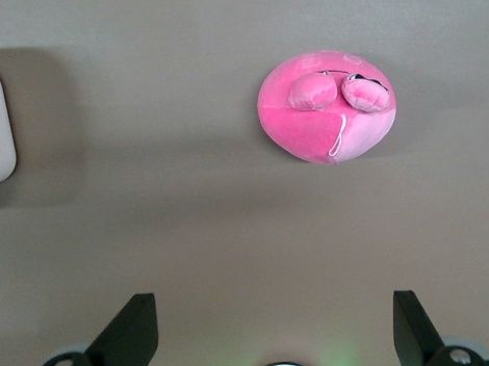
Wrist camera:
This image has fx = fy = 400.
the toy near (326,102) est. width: 185 mm
